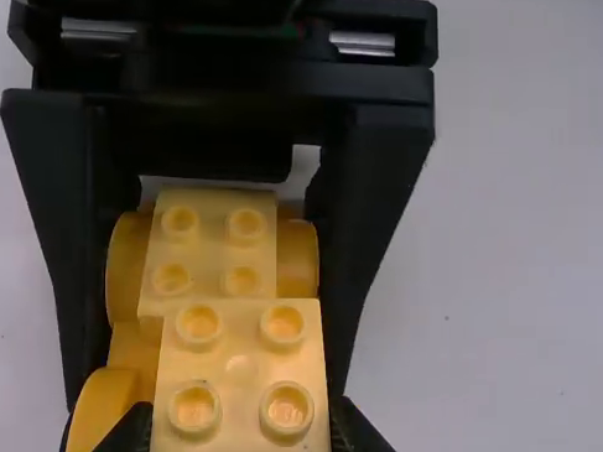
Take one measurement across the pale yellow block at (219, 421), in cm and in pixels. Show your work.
True size: about 3.0 cm
Opposite edges: (154, 421), (327, 421)
Size in the image = 327 - 154 = 173 px
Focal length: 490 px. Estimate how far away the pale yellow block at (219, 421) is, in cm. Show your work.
Depth = focal length * true size / size in the image = 490 * 3.0 / 173 = 8.5 cm
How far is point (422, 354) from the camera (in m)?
0.148
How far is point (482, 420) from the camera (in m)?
0.137
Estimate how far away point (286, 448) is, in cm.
8.2
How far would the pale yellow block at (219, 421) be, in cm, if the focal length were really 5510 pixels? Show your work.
Depth = focal length * true size / size in the image = 5510 * 3.0 / 173 = 95.5 cm
